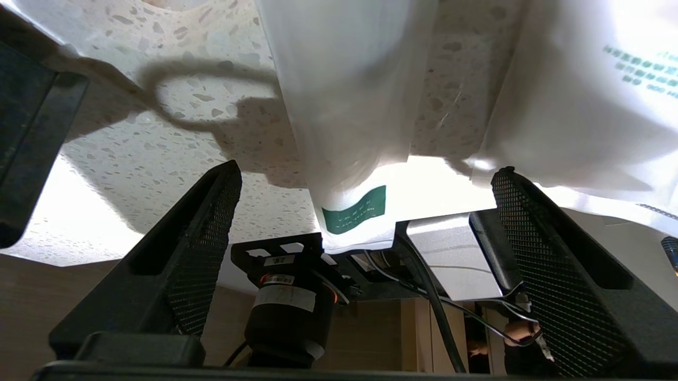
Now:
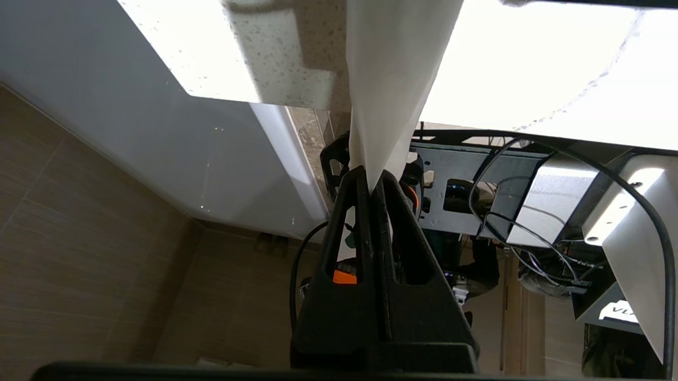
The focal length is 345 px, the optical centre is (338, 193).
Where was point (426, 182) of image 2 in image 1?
[330, 264]
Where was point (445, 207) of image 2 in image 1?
[369, 280]
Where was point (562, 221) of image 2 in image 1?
[485, 270]
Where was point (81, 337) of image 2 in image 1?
out of view
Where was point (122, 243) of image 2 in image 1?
[205, 340]
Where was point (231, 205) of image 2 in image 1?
hidden
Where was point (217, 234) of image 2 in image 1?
hidden
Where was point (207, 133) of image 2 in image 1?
hidden
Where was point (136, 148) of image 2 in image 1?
hidden
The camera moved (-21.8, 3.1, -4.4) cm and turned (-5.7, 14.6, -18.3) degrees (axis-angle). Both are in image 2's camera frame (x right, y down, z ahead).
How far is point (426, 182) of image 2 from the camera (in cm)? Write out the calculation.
In image 1: (330, 264)
Lens distortion: small
Corrected for the turn = (330, 264) rotated by (5.7, -14.6, 18.3) degrees = (224, 211)
Shift in x = 224 - 426 = -202 px
Pixels from centre = 224 - 338 = -114 px
Depth = (focal length · move right - pixels from centre · move ahead) / shift = (345 · (-21.8) - (-114) · (-4.4)) / (-202) = (-7521 - 501.6) / (-202) = -8022.6 / (-202) = 39.7 cm
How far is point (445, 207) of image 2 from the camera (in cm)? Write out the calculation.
In image 1: (369, 280)
Lens distortion: small
Corrected for the turn = (369, 280) rotated by (5.7, -14.6, 18.3) degrees = (259, 237)
Shift in x = 259 - 445 = -186 px
Pixels from centre = 259 - 338 = -79 px
Depth = (focal length · move right - pixels from centre · move ahead) / shift = (345 · (-21.8) - (-79) · (-4.4)) / (-186) = (-7521 - 347.6) / (-186) = -7868.6 / (-186) = 42.3 cm
